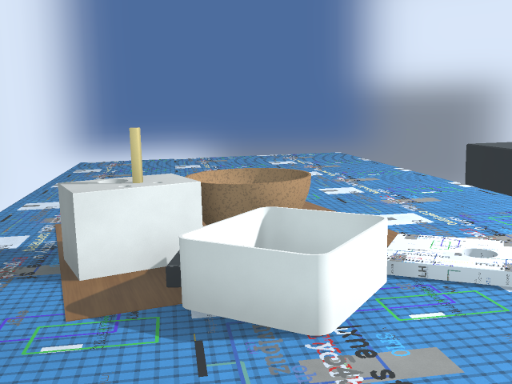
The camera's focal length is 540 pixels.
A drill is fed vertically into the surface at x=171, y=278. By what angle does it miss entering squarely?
about 90 degrees
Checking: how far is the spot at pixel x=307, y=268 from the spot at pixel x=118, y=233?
about 0.214 m
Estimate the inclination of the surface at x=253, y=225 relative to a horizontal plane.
about 90 degrees
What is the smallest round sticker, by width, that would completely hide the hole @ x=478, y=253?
about 0.032 m
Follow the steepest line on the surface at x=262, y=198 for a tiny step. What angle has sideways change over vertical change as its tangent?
about 14 degrees
